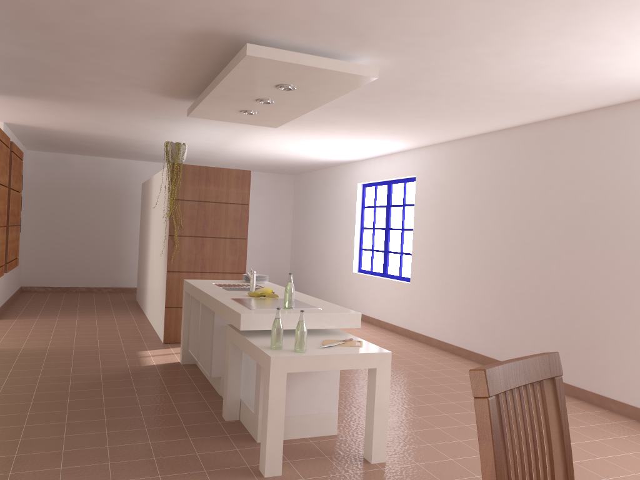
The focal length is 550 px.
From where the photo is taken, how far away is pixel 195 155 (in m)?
9.23

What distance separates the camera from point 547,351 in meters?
5.13

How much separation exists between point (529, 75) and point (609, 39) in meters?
0.77

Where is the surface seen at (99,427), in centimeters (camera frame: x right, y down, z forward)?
(-141, 120, 353)

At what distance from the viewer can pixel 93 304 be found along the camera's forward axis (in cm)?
873

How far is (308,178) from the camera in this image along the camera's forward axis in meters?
10.9

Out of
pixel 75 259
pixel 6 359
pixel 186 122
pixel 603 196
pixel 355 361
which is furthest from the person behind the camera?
pixel 75 259

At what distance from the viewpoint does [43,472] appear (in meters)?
2.88

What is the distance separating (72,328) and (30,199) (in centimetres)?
411

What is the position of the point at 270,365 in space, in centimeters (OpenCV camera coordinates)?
(-26, 67, 294)

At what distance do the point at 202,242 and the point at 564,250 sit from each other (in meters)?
3.76

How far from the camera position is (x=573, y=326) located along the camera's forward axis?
4.87 m

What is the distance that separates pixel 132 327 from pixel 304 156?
363 cm

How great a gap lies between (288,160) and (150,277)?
10.2 ft

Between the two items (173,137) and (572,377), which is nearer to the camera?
(572,377)

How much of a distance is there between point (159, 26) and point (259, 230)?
8175 mm

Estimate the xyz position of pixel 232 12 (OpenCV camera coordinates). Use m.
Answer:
(-0.48, -1.25, 3.04)

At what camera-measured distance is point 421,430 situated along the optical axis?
12.5 ft

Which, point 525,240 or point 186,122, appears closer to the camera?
point 525,240

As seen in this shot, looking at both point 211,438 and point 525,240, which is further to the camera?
point 525,240

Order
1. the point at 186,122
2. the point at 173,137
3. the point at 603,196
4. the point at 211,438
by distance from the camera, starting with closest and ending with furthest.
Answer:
the point at 211,438 → the point at 603,196 → the point at 186,122 → the point at 173,137

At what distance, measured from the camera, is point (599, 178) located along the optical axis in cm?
469

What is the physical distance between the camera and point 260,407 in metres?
3.42
